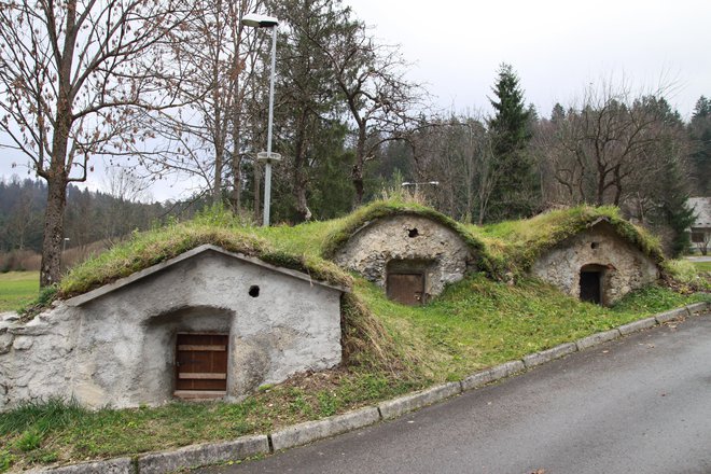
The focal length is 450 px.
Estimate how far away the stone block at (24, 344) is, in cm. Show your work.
Edge pixels: (13, 343), (33, 343)
Physical size ≈ 25.0 cm
Apparent size = 33 - 13 = 20 px
Depth = focal length × physical size / apparent size = 450 × 25.0 / 20 = 562.5 cm
